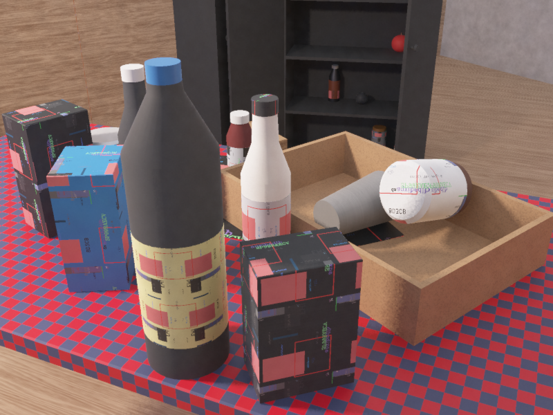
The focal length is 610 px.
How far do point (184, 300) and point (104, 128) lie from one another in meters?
0.468

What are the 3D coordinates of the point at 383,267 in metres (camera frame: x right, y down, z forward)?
(0.116, 0.065, 0.657)

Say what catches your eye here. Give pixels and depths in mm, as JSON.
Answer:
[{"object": "bottle", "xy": [265, 176], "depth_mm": 697}, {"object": "cup", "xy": [353, 206], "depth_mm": 816}, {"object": "box", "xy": [300, 312], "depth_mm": 547}]

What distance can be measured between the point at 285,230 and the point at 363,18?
2.206 m

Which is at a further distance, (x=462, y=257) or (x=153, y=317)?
(x=462, y=257)

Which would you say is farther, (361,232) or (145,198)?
(361,232)

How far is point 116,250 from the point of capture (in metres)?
0.723

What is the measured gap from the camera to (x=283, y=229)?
0.737 metres

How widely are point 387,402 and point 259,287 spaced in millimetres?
182

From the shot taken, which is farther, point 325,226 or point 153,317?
point 325,226

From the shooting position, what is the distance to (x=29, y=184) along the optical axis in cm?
84.1

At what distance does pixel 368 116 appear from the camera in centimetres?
269.6

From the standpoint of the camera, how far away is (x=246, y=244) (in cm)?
56.4

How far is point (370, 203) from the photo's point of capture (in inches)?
32.61

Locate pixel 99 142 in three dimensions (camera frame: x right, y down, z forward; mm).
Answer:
(-261, -96, 893)

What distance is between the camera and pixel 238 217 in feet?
2.879

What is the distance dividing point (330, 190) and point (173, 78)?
1.713 ft

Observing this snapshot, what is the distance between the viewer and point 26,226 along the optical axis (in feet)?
2.935
